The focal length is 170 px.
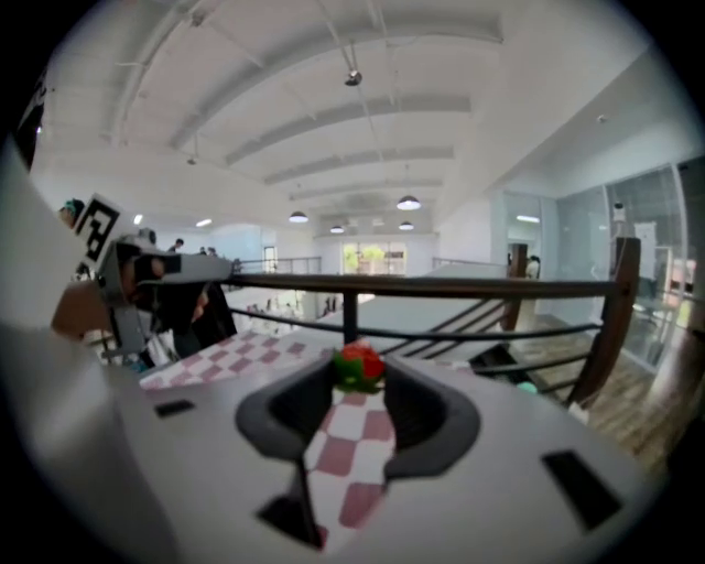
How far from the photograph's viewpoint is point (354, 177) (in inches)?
199.16

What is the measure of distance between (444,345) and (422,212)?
5.99 meters

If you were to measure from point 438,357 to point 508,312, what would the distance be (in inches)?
44.08

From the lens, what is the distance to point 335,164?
4.20 metres

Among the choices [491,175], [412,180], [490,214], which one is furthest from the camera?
[412,180]

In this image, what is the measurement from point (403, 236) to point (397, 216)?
924 millimetres

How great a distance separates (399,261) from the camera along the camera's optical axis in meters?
6.81

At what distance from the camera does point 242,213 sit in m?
4.82

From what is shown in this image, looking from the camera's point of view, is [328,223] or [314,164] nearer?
[314,164]

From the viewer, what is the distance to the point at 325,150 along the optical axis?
12.132 feet

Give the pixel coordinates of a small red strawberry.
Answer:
[360, 365]

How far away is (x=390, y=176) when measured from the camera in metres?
4.88

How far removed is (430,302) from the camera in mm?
2051

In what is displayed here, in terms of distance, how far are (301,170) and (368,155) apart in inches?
83.53

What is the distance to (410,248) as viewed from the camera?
674.1 centimetres

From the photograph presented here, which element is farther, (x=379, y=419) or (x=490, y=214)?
(x=490, y=214)

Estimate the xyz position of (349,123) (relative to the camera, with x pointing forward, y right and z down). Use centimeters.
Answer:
(273.4, -13.2, -322.4)

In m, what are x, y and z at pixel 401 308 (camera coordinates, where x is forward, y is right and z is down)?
(2.158, 0.610, 0.419)
